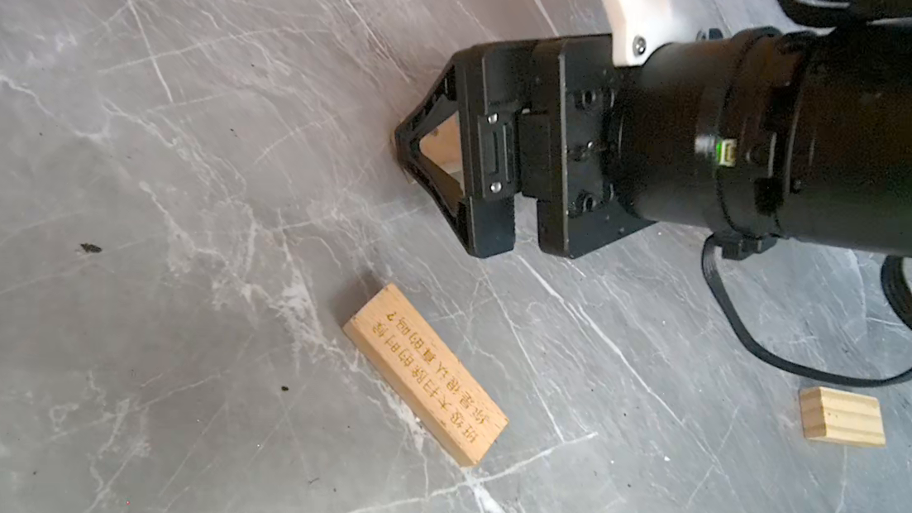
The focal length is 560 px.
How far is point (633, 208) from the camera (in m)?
0.198
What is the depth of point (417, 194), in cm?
26.5
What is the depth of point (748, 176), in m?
0.158
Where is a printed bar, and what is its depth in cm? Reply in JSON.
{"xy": [425, 376], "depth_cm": 22.8}
